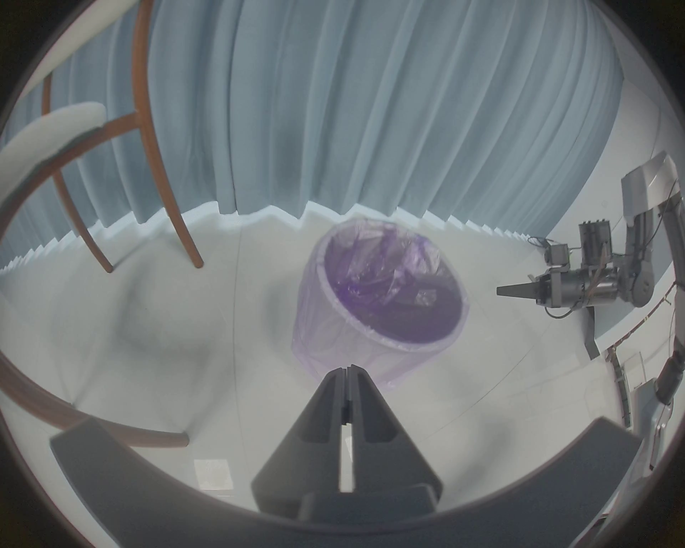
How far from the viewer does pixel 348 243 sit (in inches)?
11.65

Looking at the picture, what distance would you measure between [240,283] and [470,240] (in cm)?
113.2

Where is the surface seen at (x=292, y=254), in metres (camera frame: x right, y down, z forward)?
(-0.151, -0.059, 0.553)

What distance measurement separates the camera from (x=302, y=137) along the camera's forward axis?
1.389ft

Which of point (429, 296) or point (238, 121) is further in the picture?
point (238, 121)

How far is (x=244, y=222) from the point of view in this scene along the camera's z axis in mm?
592

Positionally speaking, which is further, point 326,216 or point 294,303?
point 326,216

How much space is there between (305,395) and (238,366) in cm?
15.0

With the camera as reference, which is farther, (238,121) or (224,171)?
(224,171)

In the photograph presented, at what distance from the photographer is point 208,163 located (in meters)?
0.47

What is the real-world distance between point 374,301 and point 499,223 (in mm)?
1428

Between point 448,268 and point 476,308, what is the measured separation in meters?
0.47

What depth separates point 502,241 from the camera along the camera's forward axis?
44.06 inches

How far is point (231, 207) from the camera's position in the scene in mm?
533

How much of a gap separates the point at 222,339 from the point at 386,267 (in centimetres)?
37.6

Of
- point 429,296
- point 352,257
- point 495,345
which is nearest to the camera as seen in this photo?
point 429,296

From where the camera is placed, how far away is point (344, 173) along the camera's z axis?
1.952 ft

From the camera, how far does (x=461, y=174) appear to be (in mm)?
728

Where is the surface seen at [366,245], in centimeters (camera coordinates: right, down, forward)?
(4.1, -4.9, 32.0)

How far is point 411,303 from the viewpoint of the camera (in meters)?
0.29

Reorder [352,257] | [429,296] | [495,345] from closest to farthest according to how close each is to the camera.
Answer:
1. [429,296]
2. [352,257]
3. [495,345]

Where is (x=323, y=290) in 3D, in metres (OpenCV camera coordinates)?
(-0.020, 0.018, 0.198)

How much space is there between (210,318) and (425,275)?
45.9 centimetres
